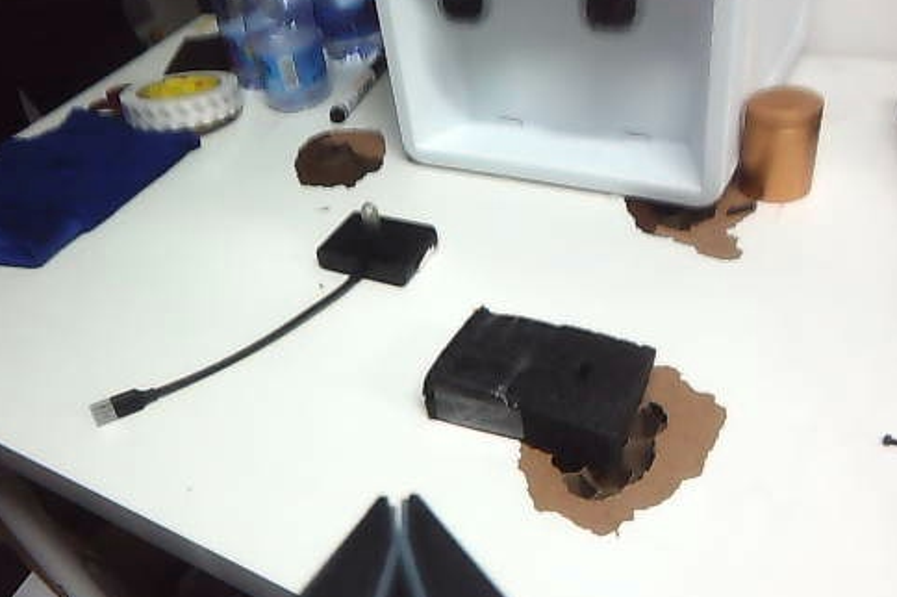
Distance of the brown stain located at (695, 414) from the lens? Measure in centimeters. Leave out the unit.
44.2
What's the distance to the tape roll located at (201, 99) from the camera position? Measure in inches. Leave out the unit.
30.9
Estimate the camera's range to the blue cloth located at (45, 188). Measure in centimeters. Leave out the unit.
75.8
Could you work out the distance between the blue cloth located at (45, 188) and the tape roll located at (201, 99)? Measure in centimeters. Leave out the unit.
16.1
